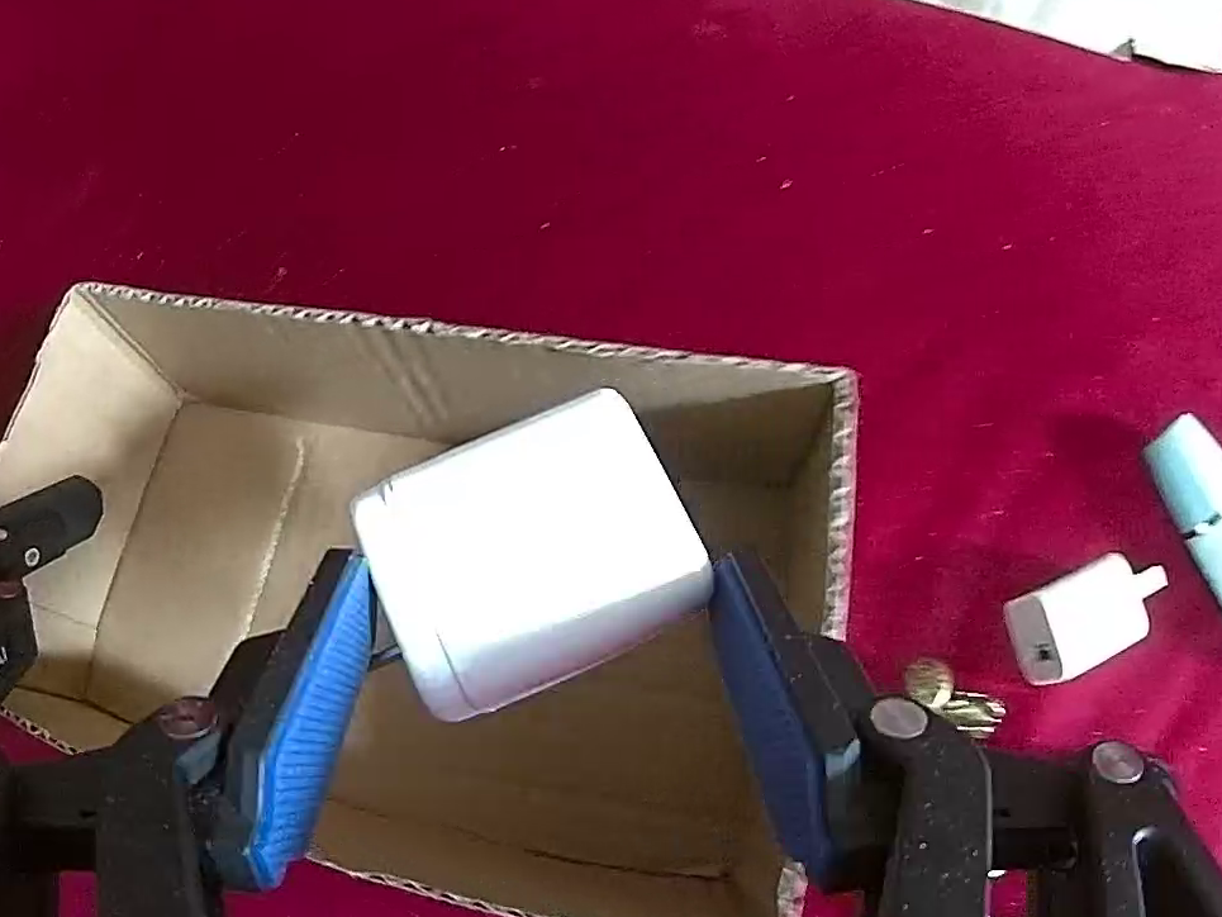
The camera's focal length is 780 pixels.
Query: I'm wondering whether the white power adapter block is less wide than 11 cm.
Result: Yes
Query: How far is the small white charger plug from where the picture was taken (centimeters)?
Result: Approximately 16.6 cm.
